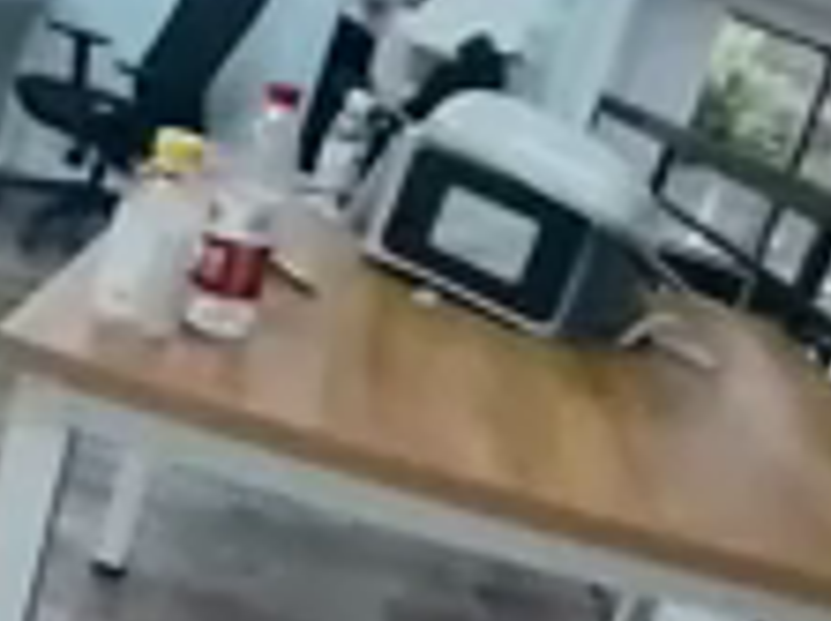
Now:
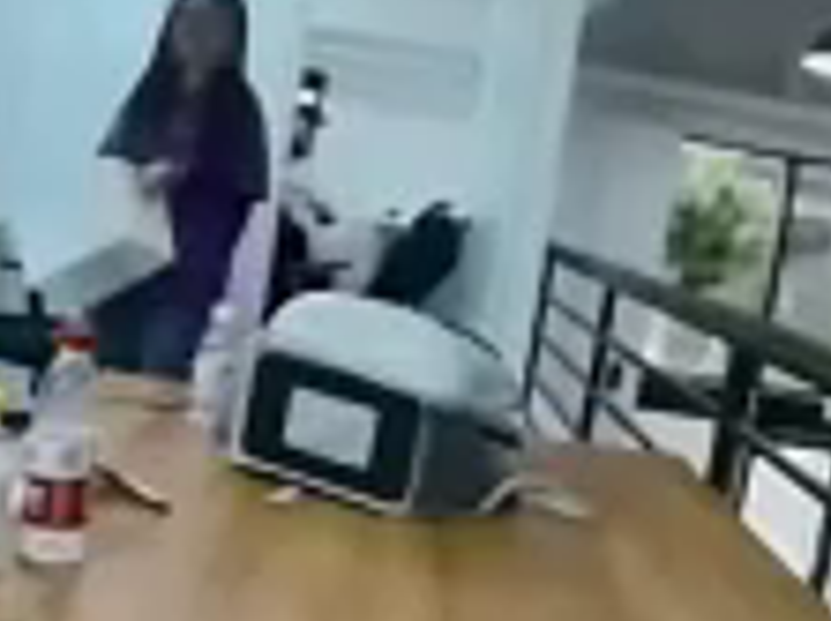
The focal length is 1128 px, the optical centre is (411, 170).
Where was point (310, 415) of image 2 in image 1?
[465, 218]
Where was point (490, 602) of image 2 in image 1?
[643, 434]
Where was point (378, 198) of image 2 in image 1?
[421, 21]
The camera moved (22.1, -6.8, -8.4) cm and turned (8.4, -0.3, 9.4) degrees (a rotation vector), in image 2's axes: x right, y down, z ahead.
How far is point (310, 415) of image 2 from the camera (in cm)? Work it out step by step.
Match in image 1: (465, 218)
Lens distortion: small
Without the rotation = (465, 218) rotated by (-8.4, 0.3, -9.4) degrees = (493, 375)
Disparity in x = 493 - 310 = 183 px
Pixels from centre = 493 - 411 = 82 px
Depth = (focal length × move right - pixels from centre × move ahead) / disparity = (1128 × 22.1 - 82 × (-8.4)) / 183 = (24928.8 - (-688.8)) / 183 = 25617.6 / 183 = 140.0 cm
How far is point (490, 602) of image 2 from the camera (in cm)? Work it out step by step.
Match in image 1: (643, 434)
Lens distortion: too large to triangulate
Depth ≈ 114.0 cm
